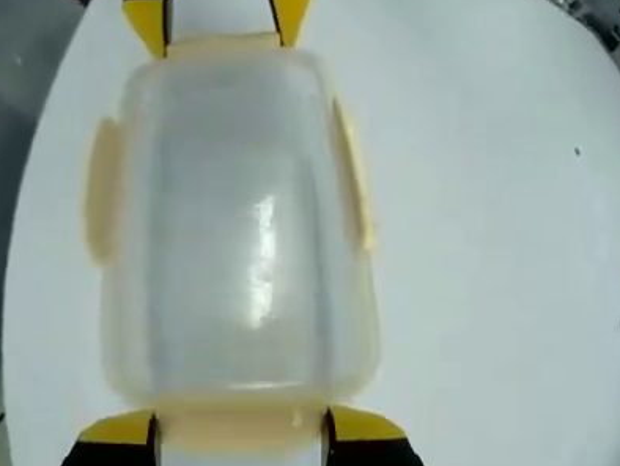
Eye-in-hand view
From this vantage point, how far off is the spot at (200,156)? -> Around 19.3 centimeters.
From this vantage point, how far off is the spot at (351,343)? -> Around 17.5 centimeters.
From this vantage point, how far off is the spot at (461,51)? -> Around 32.1 centimeters.
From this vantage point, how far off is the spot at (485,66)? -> Around 32.0 centimeters.
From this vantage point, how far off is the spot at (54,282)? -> Around 17.8 centimeters.
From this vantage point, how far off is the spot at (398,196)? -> Around 23.8 centimeters.
